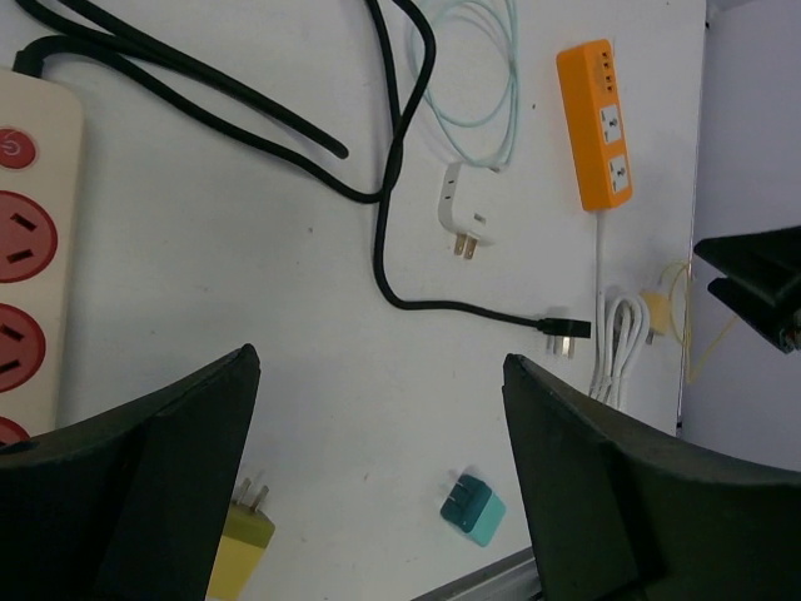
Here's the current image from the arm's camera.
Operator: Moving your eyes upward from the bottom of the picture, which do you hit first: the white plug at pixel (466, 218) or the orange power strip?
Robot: the white plug
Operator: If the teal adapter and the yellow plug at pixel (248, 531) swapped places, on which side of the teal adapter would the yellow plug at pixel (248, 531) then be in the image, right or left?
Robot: right
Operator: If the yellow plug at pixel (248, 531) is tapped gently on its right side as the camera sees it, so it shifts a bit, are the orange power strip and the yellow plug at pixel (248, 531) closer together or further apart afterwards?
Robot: further apart
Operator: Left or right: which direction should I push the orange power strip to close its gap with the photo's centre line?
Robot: left
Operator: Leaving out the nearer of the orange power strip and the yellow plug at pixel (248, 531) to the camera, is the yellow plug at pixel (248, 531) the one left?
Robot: no
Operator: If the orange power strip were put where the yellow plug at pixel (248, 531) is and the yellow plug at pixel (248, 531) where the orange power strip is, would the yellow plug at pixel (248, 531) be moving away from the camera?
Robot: yes
